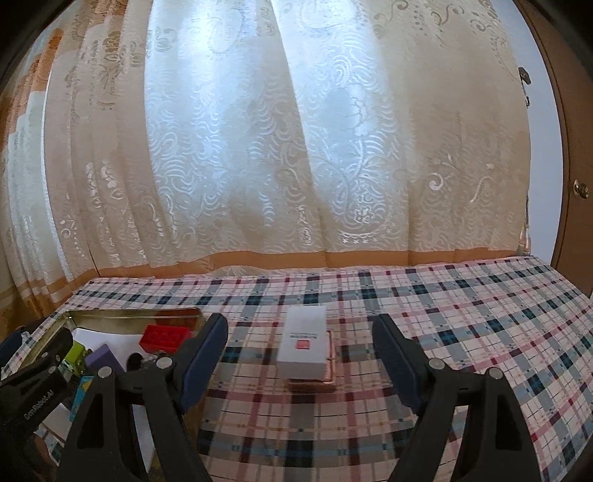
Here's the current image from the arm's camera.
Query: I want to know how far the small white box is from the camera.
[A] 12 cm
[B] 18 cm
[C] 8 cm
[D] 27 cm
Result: [B] 18 cm
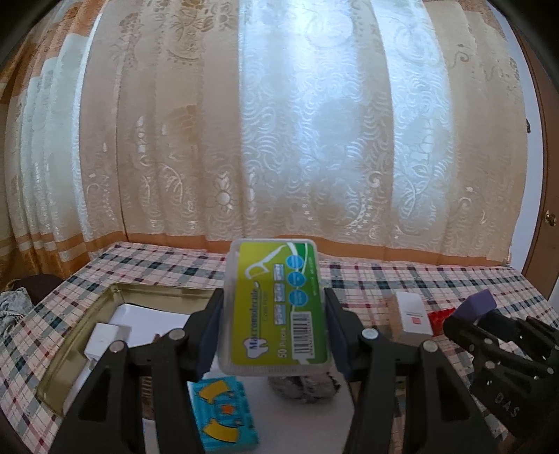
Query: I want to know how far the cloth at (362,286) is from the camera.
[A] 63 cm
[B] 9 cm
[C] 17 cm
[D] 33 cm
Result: [D] 33 cm
